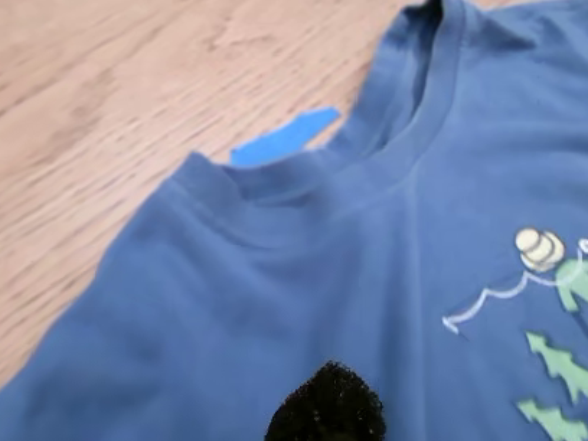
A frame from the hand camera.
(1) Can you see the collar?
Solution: yes
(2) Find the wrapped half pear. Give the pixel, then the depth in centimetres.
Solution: I don't see a wrapped half pear.
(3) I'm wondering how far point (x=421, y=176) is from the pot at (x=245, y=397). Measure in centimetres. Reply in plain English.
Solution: I don't see any pot in this image.
